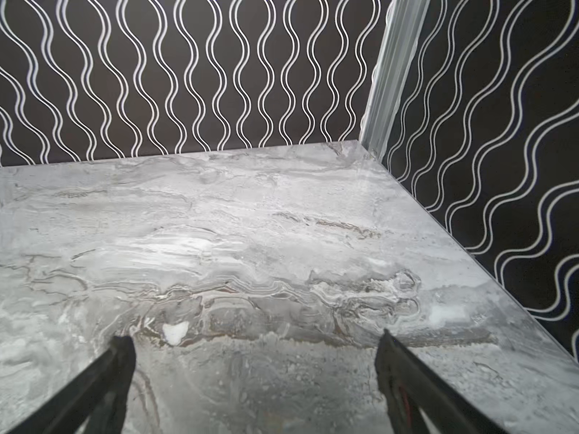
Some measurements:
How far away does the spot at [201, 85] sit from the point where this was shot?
402 mm

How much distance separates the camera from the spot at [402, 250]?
278 mm

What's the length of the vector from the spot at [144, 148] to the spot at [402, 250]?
454 mm

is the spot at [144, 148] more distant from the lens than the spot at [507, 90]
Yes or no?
yes

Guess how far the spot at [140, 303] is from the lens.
205 mm

